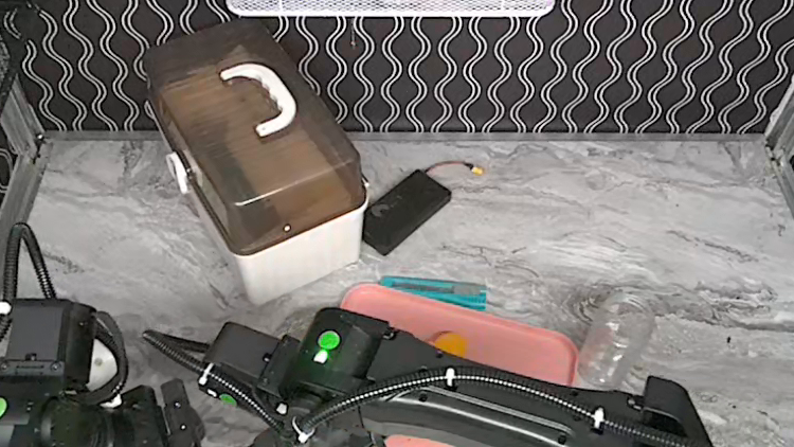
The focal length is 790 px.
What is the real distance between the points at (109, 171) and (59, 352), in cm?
64.6
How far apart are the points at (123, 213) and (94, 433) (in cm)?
56.9
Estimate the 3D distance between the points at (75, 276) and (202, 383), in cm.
53.9
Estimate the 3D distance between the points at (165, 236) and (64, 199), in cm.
17.7
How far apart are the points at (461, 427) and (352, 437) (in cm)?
8.1
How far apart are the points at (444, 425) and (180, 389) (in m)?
0.28
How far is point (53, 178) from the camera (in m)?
1.18
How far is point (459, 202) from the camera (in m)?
1.15
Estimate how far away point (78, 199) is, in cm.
115.9
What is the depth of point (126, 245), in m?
1.11
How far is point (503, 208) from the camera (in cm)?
114.9
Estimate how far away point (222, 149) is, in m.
1.08
